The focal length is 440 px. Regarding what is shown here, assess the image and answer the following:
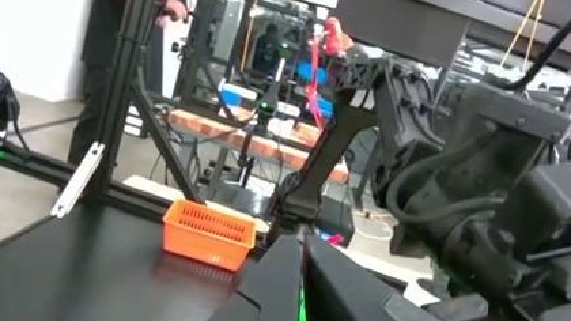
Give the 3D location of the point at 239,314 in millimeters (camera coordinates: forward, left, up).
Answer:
(65, 7, -23)

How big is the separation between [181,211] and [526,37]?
4437 millimetres

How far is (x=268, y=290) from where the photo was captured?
74mm

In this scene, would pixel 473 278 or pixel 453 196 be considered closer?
pixel 473 278

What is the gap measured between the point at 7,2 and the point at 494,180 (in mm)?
4294

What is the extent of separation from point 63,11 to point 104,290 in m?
3.771

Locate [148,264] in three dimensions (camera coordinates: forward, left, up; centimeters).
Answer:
(64.9, 20.7, -15.7)

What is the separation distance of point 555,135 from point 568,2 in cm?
478.6

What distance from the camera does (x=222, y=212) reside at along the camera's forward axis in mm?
783

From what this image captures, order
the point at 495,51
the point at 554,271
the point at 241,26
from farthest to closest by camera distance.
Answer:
the point at 495,51, the point at 241,26, the point at 554,271

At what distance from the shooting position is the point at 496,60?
170.17 inches

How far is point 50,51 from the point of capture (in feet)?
12.250

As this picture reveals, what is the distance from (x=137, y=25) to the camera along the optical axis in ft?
2.434

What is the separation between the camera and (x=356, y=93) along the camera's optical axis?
605mm

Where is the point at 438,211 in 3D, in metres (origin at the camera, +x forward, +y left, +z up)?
(0.308, -0.106, -0.036)

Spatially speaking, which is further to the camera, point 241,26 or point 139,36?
point 241,26

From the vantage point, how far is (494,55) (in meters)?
4.308

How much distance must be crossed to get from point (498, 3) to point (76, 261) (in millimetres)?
4490

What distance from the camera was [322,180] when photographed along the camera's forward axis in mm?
761

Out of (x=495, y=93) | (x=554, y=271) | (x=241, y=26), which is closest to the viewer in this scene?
(x=554, y=271)

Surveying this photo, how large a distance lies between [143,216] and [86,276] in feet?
0.779

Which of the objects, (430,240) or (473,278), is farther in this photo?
(430,240)

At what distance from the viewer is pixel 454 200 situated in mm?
306
